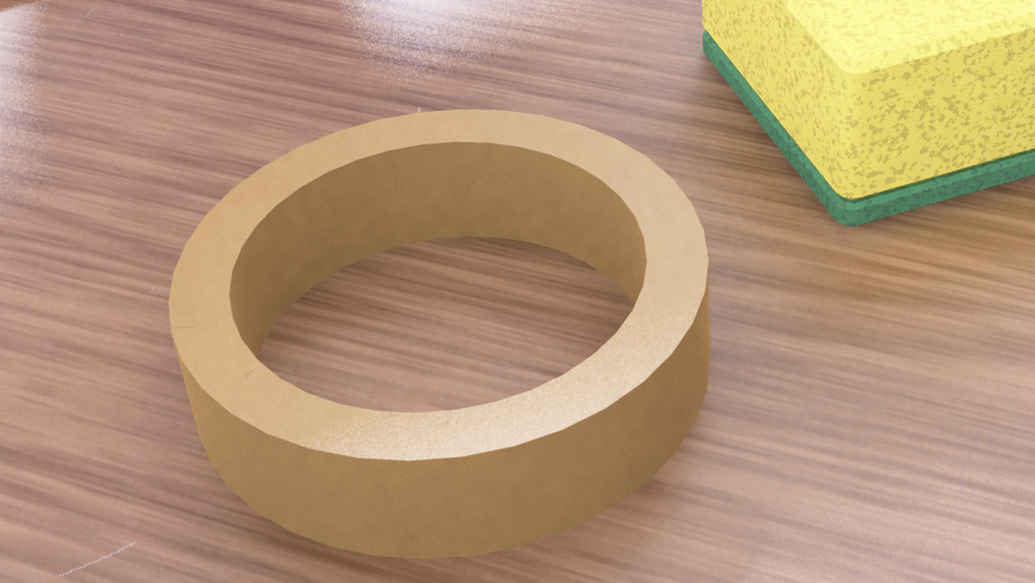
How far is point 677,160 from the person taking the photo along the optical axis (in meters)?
0.40

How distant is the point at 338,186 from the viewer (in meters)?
0.37

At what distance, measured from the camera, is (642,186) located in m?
0.35

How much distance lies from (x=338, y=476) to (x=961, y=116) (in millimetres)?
145

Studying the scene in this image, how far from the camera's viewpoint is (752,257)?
37.5 centimetres

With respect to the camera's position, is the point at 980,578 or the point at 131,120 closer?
the point at 980,578

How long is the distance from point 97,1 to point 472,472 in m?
0.21

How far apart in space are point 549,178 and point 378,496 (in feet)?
0.28

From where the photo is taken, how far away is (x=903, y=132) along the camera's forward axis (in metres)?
0.37

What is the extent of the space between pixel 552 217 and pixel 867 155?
2.48 inches

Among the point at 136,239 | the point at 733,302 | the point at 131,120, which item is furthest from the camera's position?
the point at 131,120

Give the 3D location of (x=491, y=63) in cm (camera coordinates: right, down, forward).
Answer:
(-0.6, -5.3, 43.4)

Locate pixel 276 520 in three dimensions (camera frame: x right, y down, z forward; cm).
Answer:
(-4.2, 4.0, 32.9)

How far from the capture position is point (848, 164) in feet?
1.21

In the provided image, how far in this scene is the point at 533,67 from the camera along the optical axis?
43.2 centimetres

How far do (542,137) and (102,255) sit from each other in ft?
0.32

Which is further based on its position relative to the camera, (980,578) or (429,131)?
(429,131)

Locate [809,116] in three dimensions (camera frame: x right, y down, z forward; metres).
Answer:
(0.058, -0.035, 0.378)

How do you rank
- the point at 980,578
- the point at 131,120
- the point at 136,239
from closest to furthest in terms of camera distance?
the point at 980,578
the point at 136,239
the point at 131,120

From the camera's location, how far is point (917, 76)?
0.36 m

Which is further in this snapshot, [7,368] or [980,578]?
[7,368]

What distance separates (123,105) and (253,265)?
0.09 meters

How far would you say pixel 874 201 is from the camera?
0.38 metres
